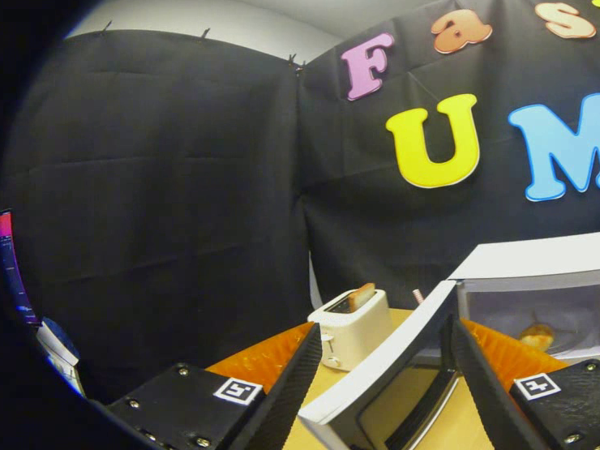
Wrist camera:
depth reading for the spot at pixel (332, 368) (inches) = 21
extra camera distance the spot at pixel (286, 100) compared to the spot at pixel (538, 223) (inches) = 25
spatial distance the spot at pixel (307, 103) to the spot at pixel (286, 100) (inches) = 4
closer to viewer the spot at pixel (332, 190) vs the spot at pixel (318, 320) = spot at pixel (318, 320)
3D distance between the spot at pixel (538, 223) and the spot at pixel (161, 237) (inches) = 43
